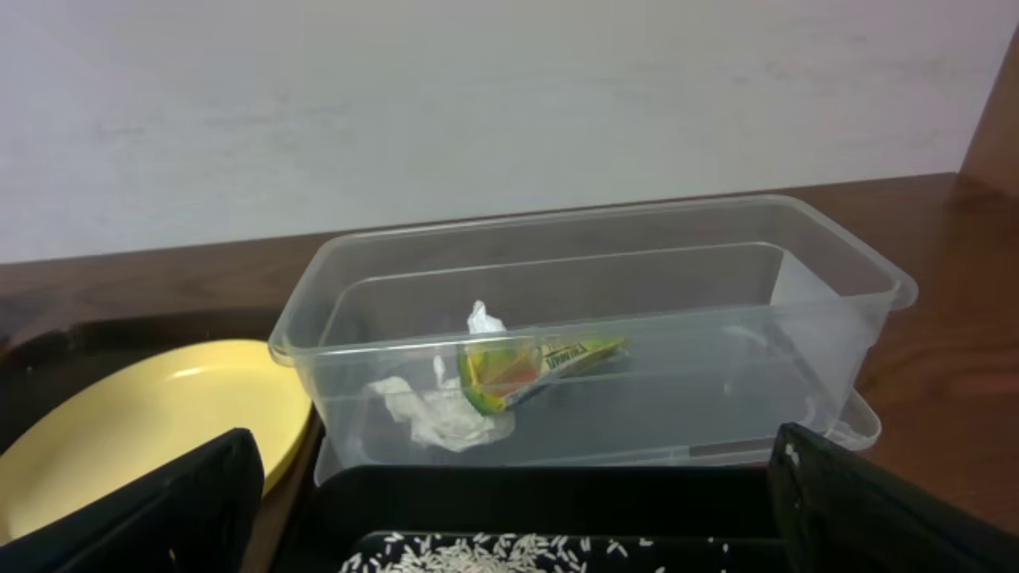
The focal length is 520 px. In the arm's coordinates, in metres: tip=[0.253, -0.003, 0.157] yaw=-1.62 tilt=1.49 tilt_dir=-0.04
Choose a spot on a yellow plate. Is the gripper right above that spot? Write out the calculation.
Yellow plate: at (207, 389)
Where the gripper would land: below the image
Offset right in the image ≈ -0.242 m
Offset up in the image ≈ 0.227 m
Image right, in the arm's axes = (cos(yaw), sin(yaw)) = (cos(-1.62), sin(-1.62)) = (-0.049, -0.999)
Image up, in the arm's axes = (-sin(yaw), cos(yaw)) = (0.999, -0.049)
Move = offset right × image right + offset up × image up = -0.242 × (-0.049, -0.999) + 0.227 × (0.999, -0.049) = (0.239, 0.231) m
Target = tip + move = (0.253, -0.003) + (0.239, 0.231) = (0.492, 0.228) m
Distance to move = √(0.239² + 0.231²) = 0.332 m
Lined up (within 0.02 m)? 0.332 ≥ 0.02, so no
